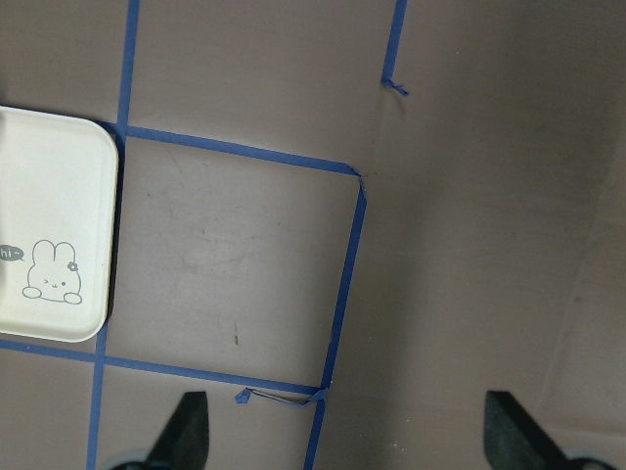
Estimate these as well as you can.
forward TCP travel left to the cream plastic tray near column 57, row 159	28.8 cm
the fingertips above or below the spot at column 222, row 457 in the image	Above
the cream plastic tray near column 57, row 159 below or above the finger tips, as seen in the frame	Above
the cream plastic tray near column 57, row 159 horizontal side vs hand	Left
